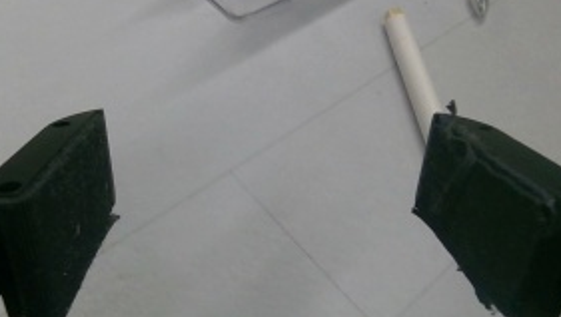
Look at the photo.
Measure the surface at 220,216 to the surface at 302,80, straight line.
roughly 3.7 inches
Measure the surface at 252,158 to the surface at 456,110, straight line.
roughly 4.4 inches
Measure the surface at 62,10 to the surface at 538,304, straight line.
roughly 10.6 inches
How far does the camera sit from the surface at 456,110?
roughly 9.3 inches
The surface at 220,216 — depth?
roughly 7.3 inches
